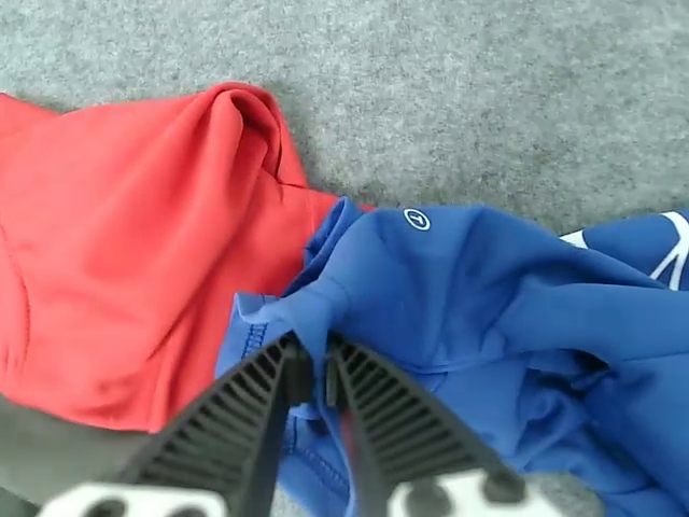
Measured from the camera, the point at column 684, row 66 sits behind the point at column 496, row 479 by 170 millimetres.
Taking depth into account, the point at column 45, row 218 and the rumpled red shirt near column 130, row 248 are 51 millimetres apart.
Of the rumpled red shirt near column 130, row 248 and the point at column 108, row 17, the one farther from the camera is the point at column 108, row 17.
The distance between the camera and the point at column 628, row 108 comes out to 248 millimetres.
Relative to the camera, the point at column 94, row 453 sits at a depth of 204 millimetres.
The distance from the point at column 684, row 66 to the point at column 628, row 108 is 36 millimetres.
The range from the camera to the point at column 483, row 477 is 77 millimetres.
